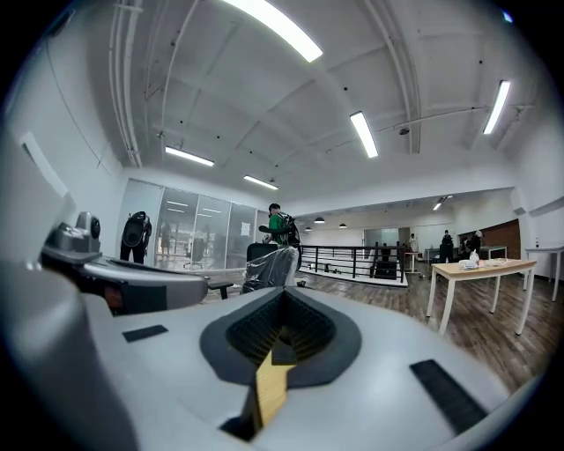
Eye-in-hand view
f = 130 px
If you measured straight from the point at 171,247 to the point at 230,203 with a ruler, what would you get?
The distance of the point at 171,247 from the point at 230,203 is about 238 centimeters.
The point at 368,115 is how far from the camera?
The point at 368,115 sits 202 centimeters from the camera.
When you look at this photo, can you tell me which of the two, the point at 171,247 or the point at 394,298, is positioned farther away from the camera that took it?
Between the point at 394,298 and the point at 171,247, the one that lies farther from the camera is the point at 171,247.
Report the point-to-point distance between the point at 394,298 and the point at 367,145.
The segment joining the point at 394,298 and the point at 367,145 has a length of 280 centimeters.
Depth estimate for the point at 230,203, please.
Looking through the camera, the point at 230,203 is about 453 centimeters away.
